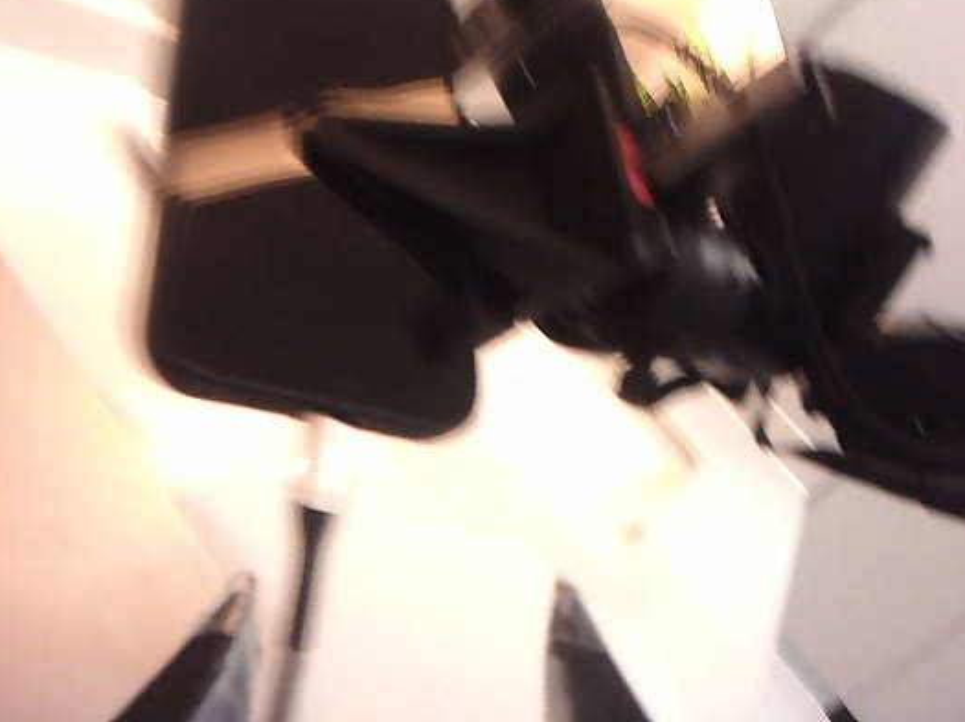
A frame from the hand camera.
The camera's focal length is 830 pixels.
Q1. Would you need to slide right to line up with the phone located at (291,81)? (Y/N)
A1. N.

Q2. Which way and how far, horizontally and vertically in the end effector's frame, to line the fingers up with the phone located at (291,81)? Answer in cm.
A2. Left by 3.7 cm, up by 2.5 cm.

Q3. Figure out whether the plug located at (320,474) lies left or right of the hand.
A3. Left.

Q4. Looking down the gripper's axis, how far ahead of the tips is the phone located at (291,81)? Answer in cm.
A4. ~13.2 cm.

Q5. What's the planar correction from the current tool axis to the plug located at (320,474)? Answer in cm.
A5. Left by 2.3 cm, down by 3.6 cm.

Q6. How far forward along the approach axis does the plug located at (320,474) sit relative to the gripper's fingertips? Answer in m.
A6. ~0.063 m.

